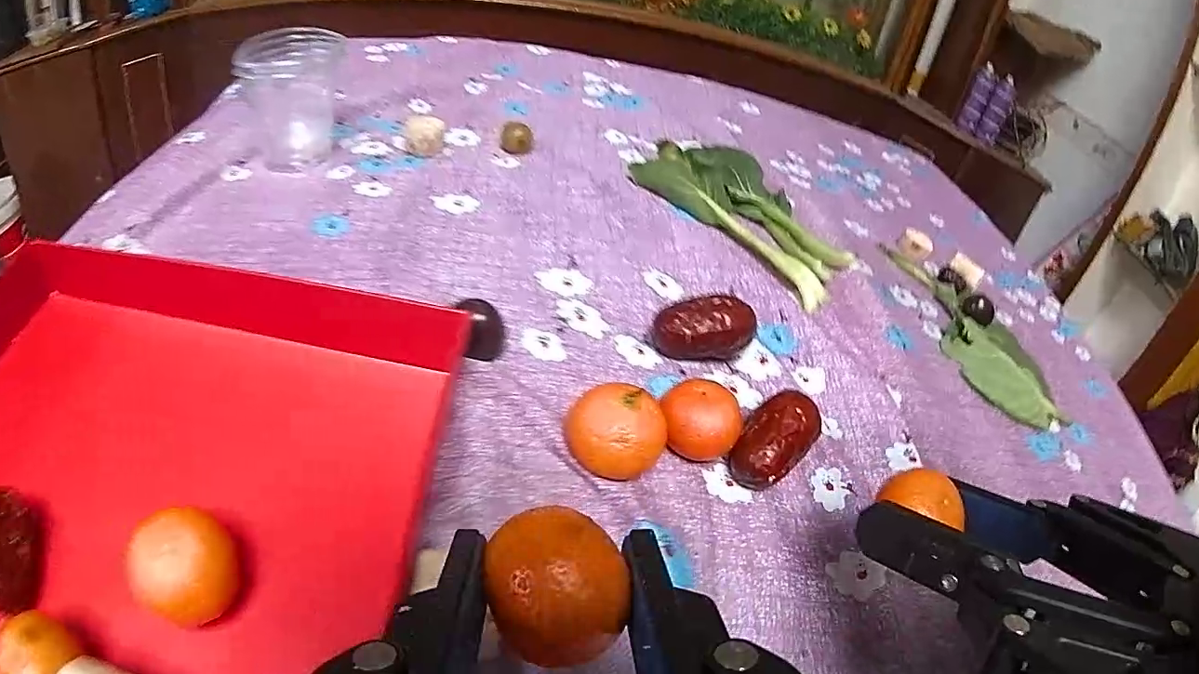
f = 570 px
Across, is the mandarin bigger than 5 centimetres? No.
Which is further off, the red tray or the mandarin? Reply in plain English. The red tray is further.
